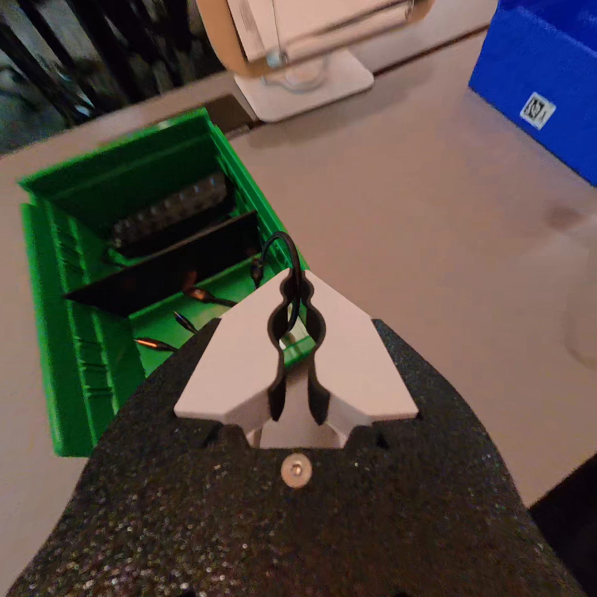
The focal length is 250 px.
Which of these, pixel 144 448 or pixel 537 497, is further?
pixel 537 497

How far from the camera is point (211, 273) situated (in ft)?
1.039

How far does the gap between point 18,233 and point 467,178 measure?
2.165ft

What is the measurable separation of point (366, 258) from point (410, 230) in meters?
0.075

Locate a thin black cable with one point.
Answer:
[292, 252]

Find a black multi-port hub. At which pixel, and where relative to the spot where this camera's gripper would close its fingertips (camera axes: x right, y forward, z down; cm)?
(168, 213), offset (-16.1, 15.6, -9.0)

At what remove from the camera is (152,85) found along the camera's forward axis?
5.367ft

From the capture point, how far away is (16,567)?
22.4cm

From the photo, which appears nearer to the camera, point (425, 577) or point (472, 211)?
point (425, 577)

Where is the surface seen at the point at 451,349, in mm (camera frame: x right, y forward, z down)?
(169, 277, 56)

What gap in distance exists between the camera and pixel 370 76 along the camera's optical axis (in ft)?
1.489

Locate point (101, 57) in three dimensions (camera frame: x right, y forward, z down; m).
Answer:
(-0.432, 0.549, -0.530)

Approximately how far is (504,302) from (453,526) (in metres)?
0.332

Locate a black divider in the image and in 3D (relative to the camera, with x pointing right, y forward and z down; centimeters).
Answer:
(168, 268), at (-13.9, 26.7, -3.2)

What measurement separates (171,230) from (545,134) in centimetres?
54.7

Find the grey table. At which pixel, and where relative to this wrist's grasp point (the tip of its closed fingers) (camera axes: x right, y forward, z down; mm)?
[420,226], offset (164, 186, -83)

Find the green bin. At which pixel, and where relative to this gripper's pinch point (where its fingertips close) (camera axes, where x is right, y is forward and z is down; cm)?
[48,291], offset (-22.1, 6.9, 0.8)

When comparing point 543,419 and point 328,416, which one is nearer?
point 328,416

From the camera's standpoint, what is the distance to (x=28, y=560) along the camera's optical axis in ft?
0.740

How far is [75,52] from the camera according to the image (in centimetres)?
186.8

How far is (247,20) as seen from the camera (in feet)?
0.956

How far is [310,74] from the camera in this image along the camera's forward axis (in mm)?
452
